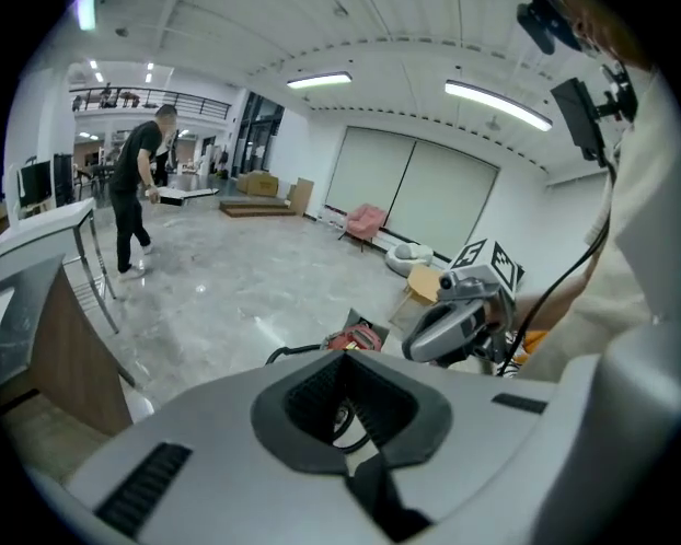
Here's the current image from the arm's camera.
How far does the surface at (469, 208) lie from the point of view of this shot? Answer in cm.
261.2 centimeters.
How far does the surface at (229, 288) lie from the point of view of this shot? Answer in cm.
134.8 centimeters.
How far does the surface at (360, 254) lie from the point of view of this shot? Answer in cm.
308.0 centimeters.
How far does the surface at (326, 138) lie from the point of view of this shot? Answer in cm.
344.6 centimeters.
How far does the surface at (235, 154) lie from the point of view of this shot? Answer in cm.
562.0 centimeters.
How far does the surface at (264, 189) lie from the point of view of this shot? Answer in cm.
410.0 centimeters.
